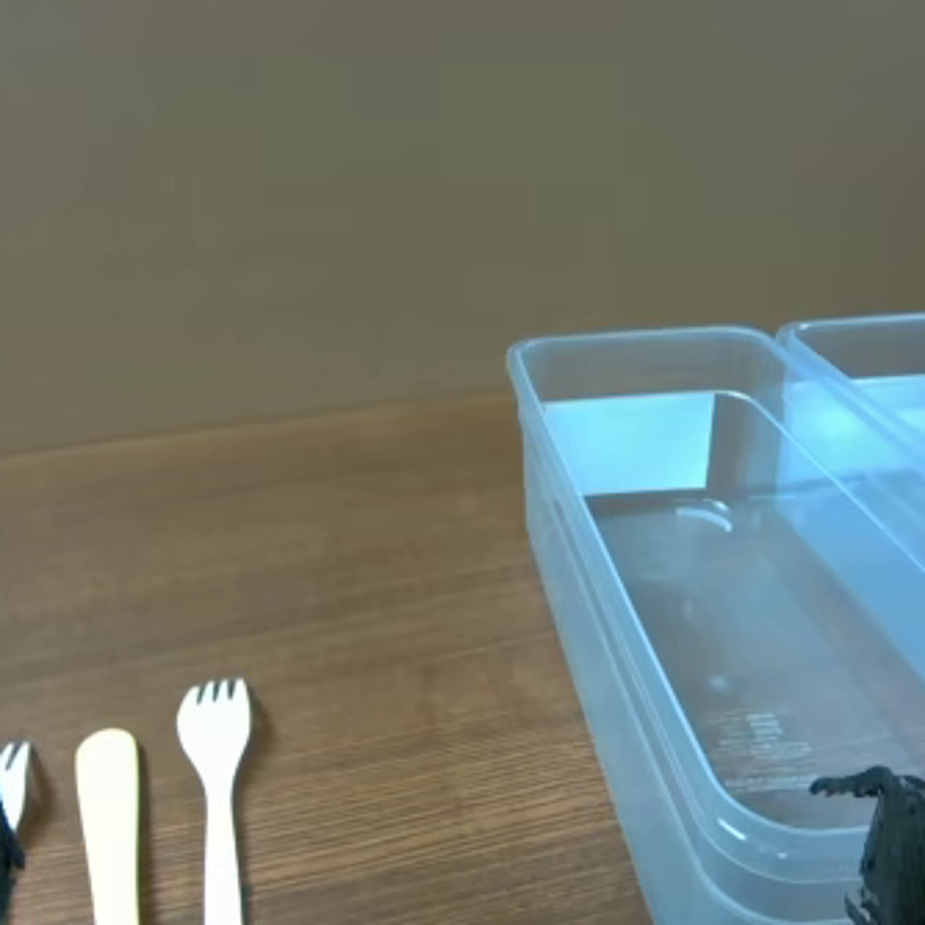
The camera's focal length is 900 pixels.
For alignment with the thin white plastic utensil at (98, 793), is a rightward move of the end effector required?
Answer: nope
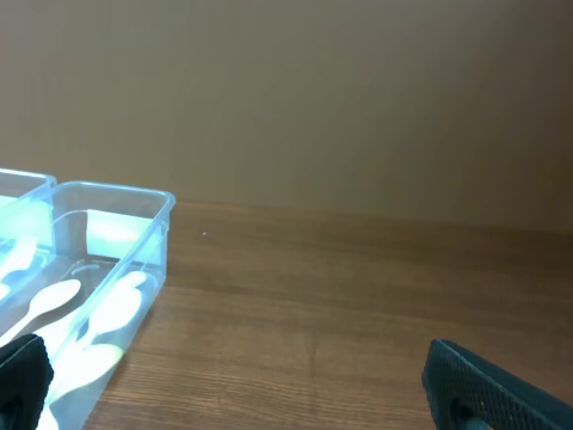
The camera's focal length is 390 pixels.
For alignment with the white plastic utensil at (61, 292), is a rightward move of the end effector required?
Answer: nope
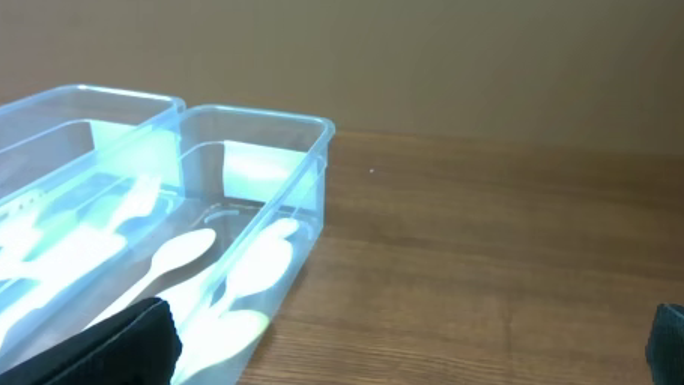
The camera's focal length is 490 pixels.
For alignment with the white plastic utensil at (187, 245), is a rightward move of the end effector required?
Answer: nope
